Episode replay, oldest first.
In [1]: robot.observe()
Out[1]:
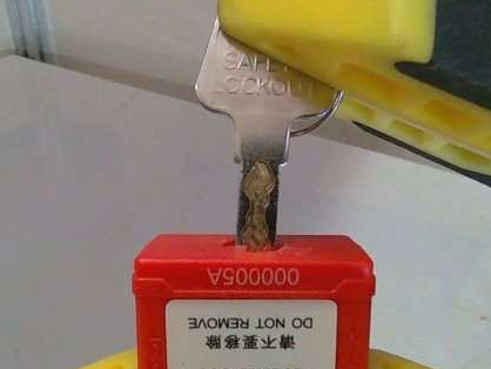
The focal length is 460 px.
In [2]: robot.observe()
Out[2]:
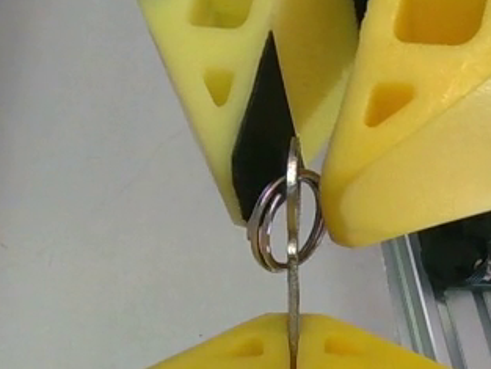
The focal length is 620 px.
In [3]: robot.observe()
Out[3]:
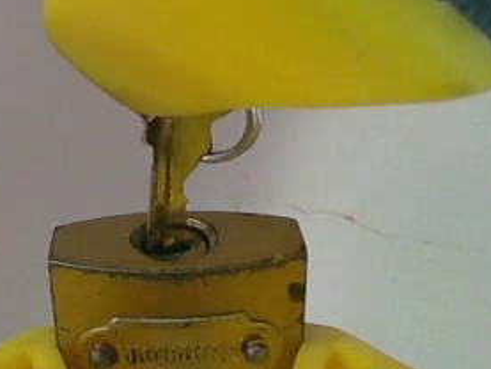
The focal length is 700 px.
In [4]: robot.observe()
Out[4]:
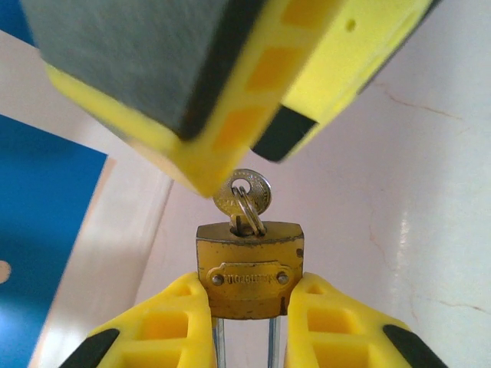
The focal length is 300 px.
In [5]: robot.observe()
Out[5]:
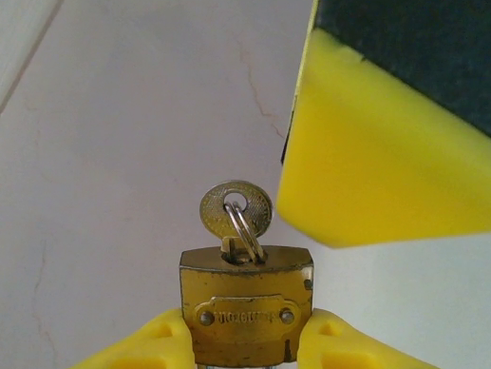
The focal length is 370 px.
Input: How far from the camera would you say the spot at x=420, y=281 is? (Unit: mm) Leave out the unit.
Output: 206
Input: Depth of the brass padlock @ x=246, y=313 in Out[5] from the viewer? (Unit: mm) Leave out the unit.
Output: 79
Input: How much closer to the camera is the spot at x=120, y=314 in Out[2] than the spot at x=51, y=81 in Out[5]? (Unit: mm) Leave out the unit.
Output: 183
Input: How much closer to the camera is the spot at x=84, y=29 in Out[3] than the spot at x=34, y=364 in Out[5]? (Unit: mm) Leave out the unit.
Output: 234
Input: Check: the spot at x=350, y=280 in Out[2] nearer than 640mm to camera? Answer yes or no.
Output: Yes.
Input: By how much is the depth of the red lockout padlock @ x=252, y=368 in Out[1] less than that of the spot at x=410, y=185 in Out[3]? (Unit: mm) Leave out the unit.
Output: 149
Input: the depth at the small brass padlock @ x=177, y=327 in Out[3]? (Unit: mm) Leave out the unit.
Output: 82
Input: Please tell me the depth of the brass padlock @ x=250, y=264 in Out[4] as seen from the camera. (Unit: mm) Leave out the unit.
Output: 79
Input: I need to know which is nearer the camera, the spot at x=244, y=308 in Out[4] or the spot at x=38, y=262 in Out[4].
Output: spot at x=244, y=308 in Out[4]
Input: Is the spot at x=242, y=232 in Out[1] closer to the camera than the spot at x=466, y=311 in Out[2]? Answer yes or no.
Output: Yes.
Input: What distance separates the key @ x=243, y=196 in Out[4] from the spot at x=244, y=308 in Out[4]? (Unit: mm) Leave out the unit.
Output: 31
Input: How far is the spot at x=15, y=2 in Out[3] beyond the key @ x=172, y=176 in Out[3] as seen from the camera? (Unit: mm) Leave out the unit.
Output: 192
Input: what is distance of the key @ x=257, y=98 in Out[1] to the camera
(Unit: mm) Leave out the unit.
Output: 78
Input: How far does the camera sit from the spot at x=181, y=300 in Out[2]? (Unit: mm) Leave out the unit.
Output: 328
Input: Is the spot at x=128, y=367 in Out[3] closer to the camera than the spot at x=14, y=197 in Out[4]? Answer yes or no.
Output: Yes.
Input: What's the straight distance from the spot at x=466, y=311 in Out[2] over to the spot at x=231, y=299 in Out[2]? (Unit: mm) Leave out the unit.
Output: 152
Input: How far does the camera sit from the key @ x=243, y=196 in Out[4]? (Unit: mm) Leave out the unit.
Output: 85
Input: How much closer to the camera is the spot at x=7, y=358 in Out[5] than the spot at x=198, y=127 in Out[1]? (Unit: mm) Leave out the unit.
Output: 175
